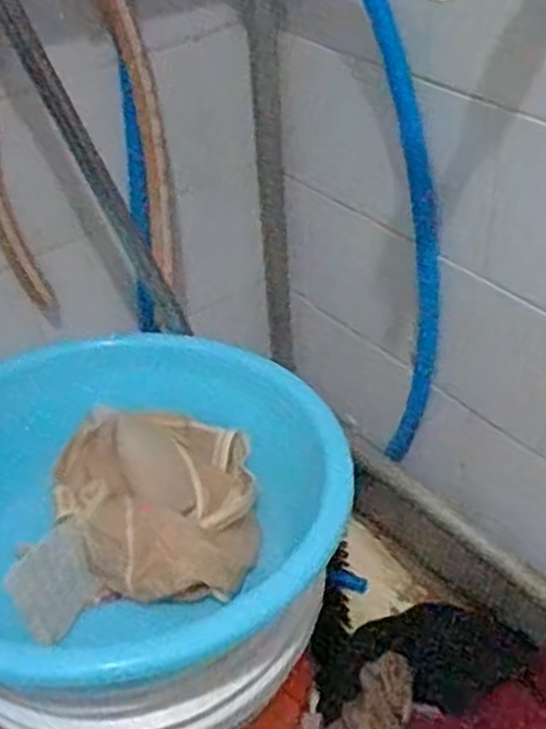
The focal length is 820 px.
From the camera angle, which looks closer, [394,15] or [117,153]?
[394,15]

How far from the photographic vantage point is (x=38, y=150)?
69.3cm

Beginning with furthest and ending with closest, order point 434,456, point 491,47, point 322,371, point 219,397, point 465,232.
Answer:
point 322,371, point 434,456, point 219,397, point 465,232, point 491,47

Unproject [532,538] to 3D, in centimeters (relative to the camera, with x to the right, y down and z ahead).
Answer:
(24.2, 16.2, 78.4)

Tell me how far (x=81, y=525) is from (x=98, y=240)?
0.989ft

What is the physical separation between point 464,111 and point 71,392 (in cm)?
40.1

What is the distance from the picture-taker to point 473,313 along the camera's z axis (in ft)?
2.315

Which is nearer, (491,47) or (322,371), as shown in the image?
(491,47)

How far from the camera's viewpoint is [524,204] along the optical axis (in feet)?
2.002

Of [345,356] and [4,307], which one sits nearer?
[4,307]

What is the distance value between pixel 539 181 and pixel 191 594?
394mm

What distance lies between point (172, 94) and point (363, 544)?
1.918 ft

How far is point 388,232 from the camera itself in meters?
0.778

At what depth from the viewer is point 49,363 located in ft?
2.342

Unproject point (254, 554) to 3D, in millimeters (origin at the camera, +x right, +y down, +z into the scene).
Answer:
(-15, 146, 639)

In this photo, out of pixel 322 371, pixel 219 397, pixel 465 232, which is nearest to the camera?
pixel 465 232

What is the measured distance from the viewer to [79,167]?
732mm

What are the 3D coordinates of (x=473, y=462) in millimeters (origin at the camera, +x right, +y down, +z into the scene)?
(199, 97, 826)

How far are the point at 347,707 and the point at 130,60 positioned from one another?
0.611 m

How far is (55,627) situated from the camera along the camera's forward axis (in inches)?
23.37

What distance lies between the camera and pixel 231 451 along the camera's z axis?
0.718 metres

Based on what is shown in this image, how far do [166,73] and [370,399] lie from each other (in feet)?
1.425

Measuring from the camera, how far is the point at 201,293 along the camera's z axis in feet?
2.999
